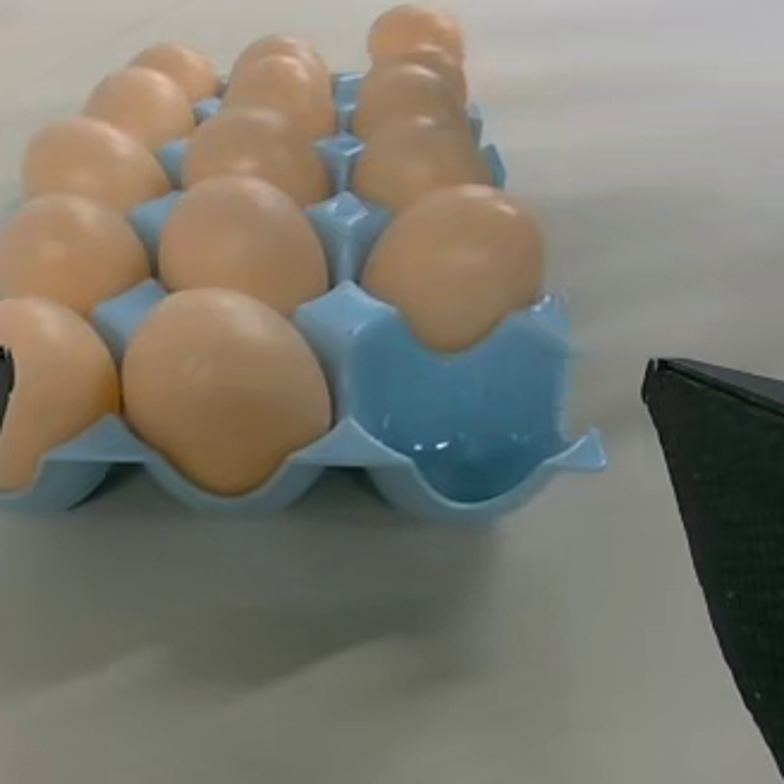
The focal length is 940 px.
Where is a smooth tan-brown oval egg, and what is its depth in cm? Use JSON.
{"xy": [228, 393], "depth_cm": 15.1}
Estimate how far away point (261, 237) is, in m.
0.18
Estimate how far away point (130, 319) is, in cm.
17.6
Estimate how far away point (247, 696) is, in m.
0.15
